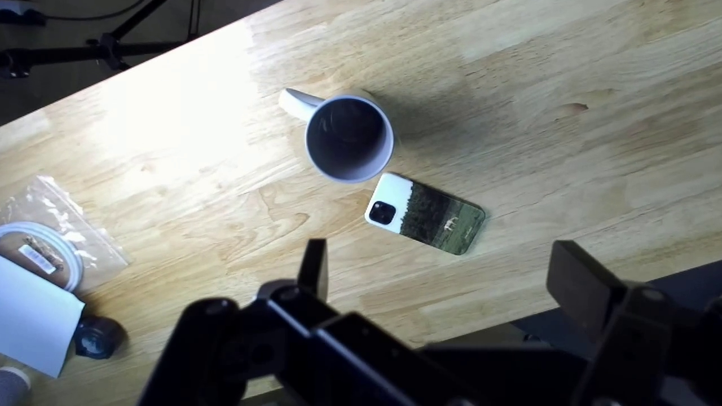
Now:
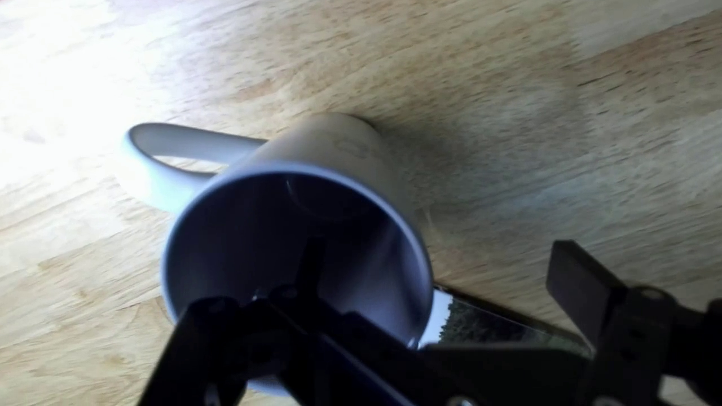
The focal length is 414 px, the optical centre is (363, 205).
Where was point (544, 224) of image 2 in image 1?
[456, 144]
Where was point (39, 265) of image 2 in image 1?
[199, 170]
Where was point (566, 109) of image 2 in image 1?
[461, 86]
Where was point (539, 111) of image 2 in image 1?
[449, 87]
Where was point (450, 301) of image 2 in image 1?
[411, 185]
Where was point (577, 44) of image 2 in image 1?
[463, 57]
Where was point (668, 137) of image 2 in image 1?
[509, 99]
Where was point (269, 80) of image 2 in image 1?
[324, 73]
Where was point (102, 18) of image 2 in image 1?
[249, 45]
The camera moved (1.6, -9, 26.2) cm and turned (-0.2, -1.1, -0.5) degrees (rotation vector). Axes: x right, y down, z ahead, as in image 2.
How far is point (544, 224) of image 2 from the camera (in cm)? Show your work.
Same point in image 1: (456, 144)
Lens distortion: small
Corrected for the turn = (456, 144) rotated by (0.2, 1.1, 0.5) degrees = (465, 143)
Parallax in y = 143 - 224 = -81 px
Pixels from centre = 143 - 205 = -62 px
Depth = (focal length · move down - pixels from centre · move ahead) / parallax = (414 · (-9) - (-62) · 26.2) / (-81) = (-3726 - (-1624.4)) / (-81) = -2101.6 / (-81) = 25.9 cm
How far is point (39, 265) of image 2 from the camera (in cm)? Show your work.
Same point in image 1: (199, 170)
Lens distortion: small
Corrected for the turn = (199, 170) rotated by (0.2, 1.1, 0.5) degrees = (208, 167)
Parallax in x = 208 - 39 = 169 px
Pixels from centre = 208 - 363 = -155 px
Depth = (focal length · move right - pixels from centre · move ahead) / parallax = (414 · 1.6 - (-155) · 26.2) / 169 = (662.4 - (-4061)) / 169 = 4723.4 / 169 = 27.9 cm
